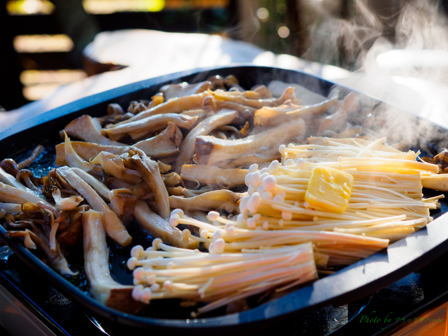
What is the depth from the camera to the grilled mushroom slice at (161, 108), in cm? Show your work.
Edges: (116, 124), (215, 105)
True span across the view: about 6.9 cm
Span in pixels = sqrt((215 - 116)^2 + (124 - 105)^2) = 101 px
Focal length: about 750 px
Depth = focal length * true span / span in pixels = 750 * 6.9 / 101 = 51.2 cm
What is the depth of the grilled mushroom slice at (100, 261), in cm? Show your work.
Edges: (86, 211), (131, 313)
True span across the view: about 5.7 cm
Span in pixels = sqrt((131 - 86)^2 + (313 - 211)^2) = 111 px
Depth = focal length * true span / span in pixels = 750 * 5.7 / 111 = 38.5 cm
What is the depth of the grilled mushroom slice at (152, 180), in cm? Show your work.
Edges: (130, 146), (169, 215)
True span across the view: about 4.5 cm
Span in pixels = sqrt((169 - 130)^2 + (215 - 146)^2) = 79 px
Depth = focal length * true span / span in pixels = 750 * 4.5 / 79 = 42.7 cm
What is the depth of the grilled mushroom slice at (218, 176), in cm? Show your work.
Edges: (180, 173), (244, 180)
True span across the view: about 3.8 cm
Span in pixels = sqrt((244 - 180)^2 + (180 - 173)^2) = 64 px
Depth = focal length * true span / span in pixels = 750 * 3.8 / 64 = 44.5 cm
